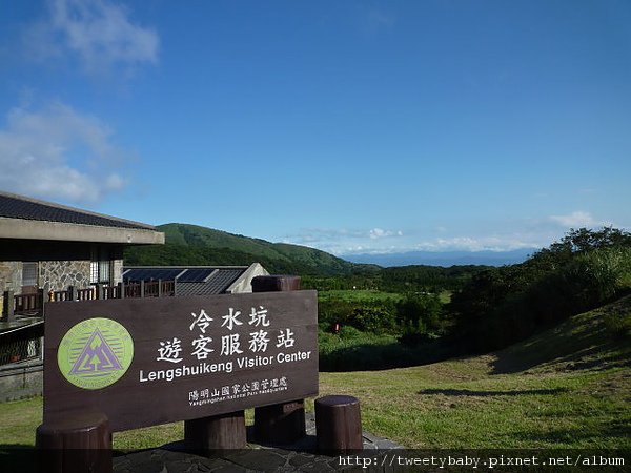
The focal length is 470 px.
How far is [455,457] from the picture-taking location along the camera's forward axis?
17.2 ft

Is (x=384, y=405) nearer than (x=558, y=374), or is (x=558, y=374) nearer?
(x=384, y=405)

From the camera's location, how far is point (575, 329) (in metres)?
14.3

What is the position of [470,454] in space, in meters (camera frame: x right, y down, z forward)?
(1.74, 2.44, 5.32)

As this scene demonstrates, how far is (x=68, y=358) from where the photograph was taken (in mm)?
4297

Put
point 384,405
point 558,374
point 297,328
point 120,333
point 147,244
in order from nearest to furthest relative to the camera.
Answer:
point 120,333 → point 297,328 → point 384,405 → point 558,374 → point 147,244

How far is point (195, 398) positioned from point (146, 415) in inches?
19.6

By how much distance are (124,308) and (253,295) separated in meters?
1.37

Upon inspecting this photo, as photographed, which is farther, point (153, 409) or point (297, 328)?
point (297, 328)

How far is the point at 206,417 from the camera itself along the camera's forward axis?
17.4ft

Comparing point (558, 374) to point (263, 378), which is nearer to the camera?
point (263, 378)

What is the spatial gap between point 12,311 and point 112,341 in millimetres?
9123

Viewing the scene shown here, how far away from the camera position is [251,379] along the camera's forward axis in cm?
529

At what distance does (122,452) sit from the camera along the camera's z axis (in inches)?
229

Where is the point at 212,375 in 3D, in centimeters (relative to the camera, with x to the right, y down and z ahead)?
(-109, 148, 504)

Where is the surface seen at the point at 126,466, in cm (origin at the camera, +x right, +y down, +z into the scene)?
(-204, 249, 514)

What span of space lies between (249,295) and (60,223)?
9.60 metres

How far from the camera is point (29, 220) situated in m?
11.7

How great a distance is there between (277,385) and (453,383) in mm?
7424

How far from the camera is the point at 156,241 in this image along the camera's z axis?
17281 millimetres

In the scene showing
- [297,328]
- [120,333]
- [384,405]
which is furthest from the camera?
[384,405]

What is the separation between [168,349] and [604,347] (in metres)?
11.3

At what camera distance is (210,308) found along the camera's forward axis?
5.10 meters
